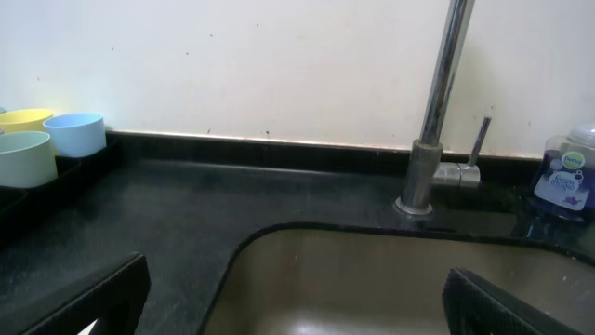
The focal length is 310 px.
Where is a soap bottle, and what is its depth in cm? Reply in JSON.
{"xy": [562, 185], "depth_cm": 39.4}
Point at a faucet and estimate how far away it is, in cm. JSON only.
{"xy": [430, 172], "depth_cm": 37.3}
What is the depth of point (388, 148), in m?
0.48
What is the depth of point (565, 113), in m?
0.45
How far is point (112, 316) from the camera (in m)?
0.08
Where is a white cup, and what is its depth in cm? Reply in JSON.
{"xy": [28, 161], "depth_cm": 36.6}
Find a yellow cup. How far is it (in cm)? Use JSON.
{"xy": [23, 120], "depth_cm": 47.8}
